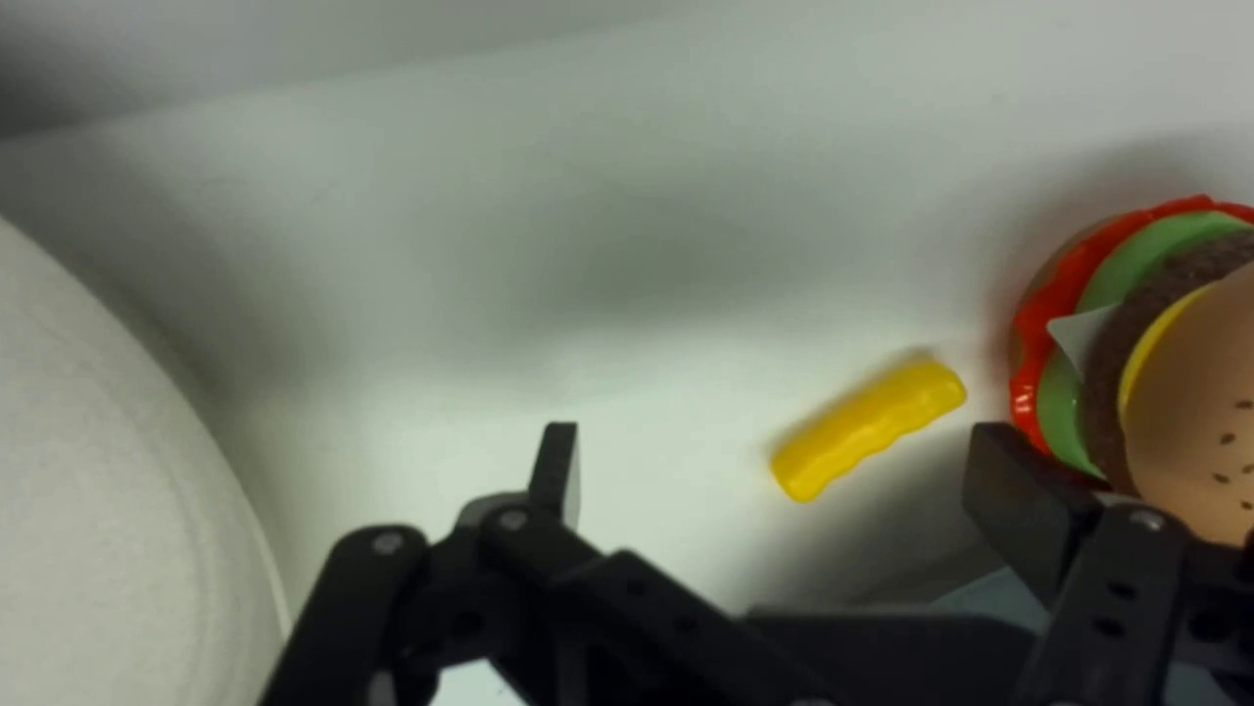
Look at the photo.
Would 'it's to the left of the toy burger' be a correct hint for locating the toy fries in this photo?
yes

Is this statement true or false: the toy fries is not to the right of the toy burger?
true

